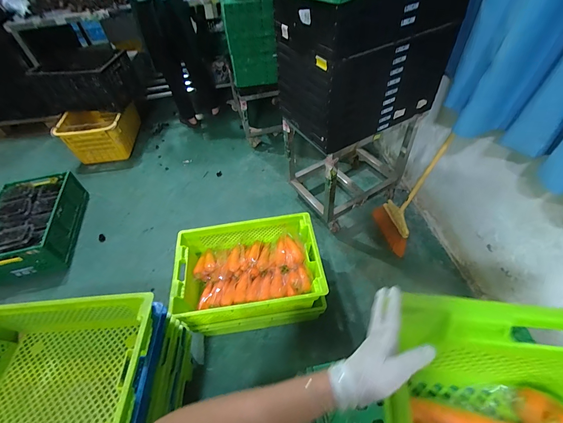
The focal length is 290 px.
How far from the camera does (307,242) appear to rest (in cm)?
129.7

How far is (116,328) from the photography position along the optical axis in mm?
1001

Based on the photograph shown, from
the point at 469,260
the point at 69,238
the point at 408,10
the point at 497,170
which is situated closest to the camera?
the point at 408,10

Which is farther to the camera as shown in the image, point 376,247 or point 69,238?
point 69,238

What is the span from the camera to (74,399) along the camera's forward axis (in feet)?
3.14

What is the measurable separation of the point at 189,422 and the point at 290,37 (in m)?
1.27

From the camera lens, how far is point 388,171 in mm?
1720

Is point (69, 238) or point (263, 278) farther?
point (69, 238)

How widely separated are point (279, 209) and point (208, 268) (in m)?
0.65

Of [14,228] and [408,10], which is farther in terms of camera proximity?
[14,228]

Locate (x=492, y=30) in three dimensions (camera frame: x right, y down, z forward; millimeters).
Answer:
(640, -549, 888)

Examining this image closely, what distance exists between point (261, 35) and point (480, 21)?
132.8 centimetres

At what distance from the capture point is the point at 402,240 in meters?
1.48

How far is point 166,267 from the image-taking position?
1587 millimetres

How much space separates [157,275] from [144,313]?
0.76 meters

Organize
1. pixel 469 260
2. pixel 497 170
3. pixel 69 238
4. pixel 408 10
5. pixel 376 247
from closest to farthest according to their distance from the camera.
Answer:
1. pixel 408 10
2. pixel 497 170
3. pixel 469 260
4. pixel 376 247
5. pixel 69 238

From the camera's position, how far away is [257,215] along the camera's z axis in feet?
5.99

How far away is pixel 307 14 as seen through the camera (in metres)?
1.01

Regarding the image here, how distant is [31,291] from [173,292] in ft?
3.36

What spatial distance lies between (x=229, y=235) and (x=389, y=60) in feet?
3.20

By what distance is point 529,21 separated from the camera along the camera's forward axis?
0.73 metres

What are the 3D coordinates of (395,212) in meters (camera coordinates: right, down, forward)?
(0.590, 0.007, 1.515)

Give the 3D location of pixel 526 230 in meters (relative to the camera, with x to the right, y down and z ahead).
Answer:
(0.887, 0.070, 1.060)
